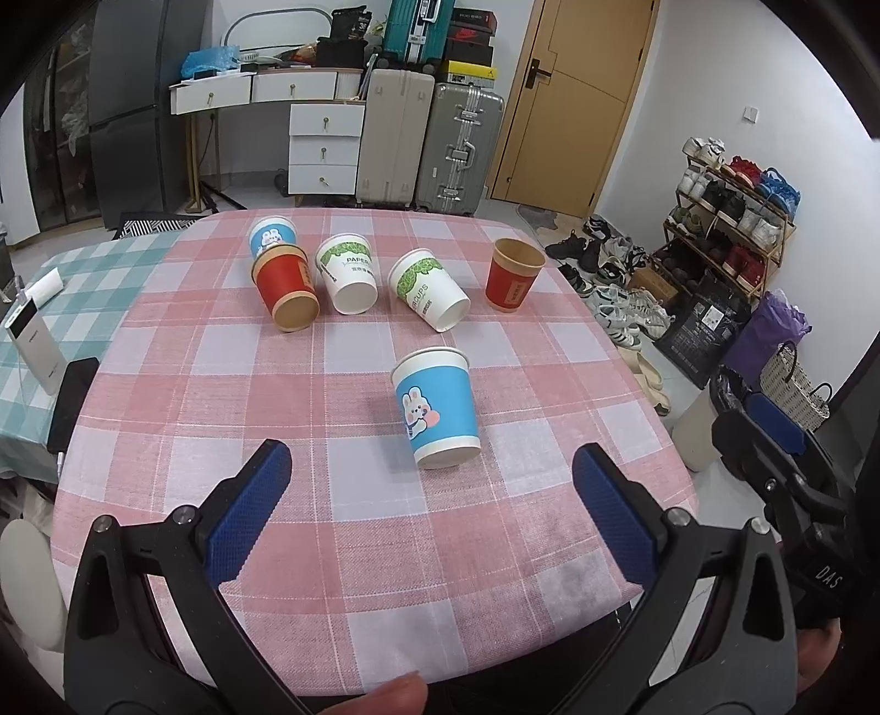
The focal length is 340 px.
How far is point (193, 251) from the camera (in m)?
0.444
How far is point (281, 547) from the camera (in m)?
0.205
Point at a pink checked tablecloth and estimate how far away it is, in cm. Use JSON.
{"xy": [341, 495], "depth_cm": 24.8}
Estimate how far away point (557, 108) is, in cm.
180.4
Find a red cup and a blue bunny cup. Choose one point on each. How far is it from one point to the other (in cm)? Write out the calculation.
Red cup: pixel (515, 282), depth ~ 42.5 cm
Blue bunny cup: pixel (438, 410), depth ~ 25.8 cm
Offset across the image ~ 16.8 cm
Depth offset = 42.5 - 25.8 = 16.7 cm
Straight-line distance = sqrt(offset across the image**2 + depth offset**2) = sqrt(16.8**2 + 16.7**2) = 23.7 cm
